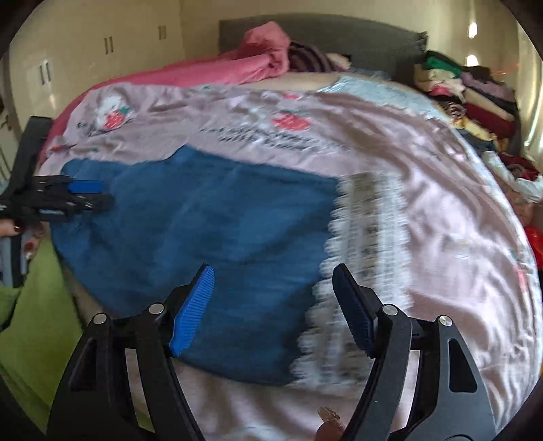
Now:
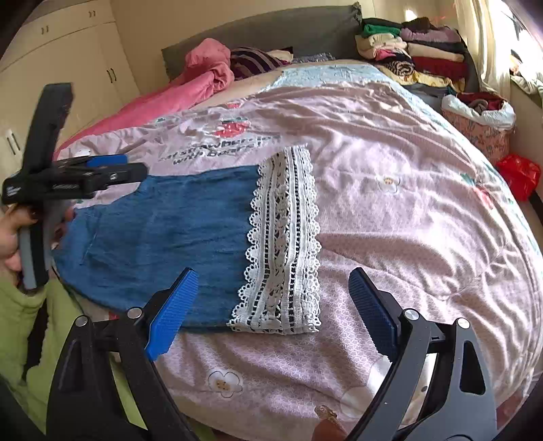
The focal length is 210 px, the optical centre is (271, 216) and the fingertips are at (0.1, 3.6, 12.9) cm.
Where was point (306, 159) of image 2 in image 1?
[397, 192]
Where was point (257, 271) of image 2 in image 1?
[323, 314]
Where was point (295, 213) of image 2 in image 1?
[388, 255]
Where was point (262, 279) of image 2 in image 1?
[331, 327]
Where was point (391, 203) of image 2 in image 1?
[461, 268]
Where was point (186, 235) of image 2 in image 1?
[233, 244]
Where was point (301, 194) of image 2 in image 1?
[394, 233]
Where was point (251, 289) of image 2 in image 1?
[315, 338]
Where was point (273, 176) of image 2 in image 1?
[358, 200]
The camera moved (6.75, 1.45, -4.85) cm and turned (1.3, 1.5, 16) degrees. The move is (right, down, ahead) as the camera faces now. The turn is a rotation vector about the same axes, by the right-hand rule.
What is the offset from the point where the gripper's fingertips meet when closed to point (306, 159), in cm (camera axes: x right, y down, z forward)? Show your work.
In image 1: (397, 192)
Lens distortion: too large to triangulate
Depth ≈ 22.7 cm
Right of the camera ≈ 4.0 cm
Down from the camera ≈ -6.4 cm
Offset = (right, down, depth) - fingertips = (4.0, -6.4, 22.7) - (0.1, 3.6, 12.9) = (3.9, -10.0, 9.8) cm
Between the fingers? no
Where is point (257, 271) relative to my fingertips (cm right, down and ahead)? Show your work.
In image 1: (323, 314)
Lens distortion: too large to triangulate
Depth ≈ 17.4 cm
Right of the camera = (x - centre x) · depth / focal length = (257 - 271) · 17.4 / 210 = -1.2 cm
Down from the camera = (y - centre y) · depth / focal length = (271 - 216) · 17.4 / 210 = 4.6 cm
Offset = (right, down, depth) - fingertips = (-1.2, 4.6, 17.4) - (0.1, 3.6, 12.9) = (-1.3, 1.0, 4.5) cm
Between the fingers? no
